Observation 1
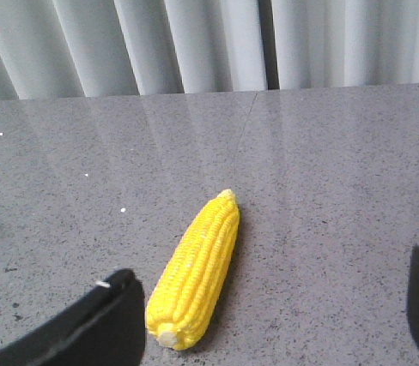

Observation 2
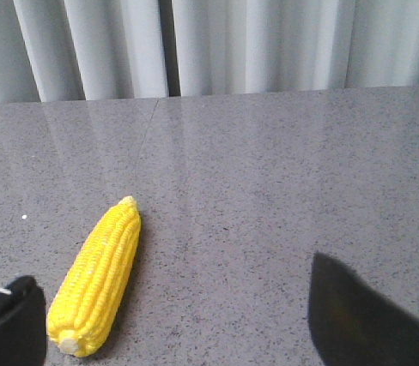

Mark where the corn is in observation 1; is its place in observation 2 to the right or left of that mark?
left

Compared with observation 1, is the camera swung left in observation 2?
no

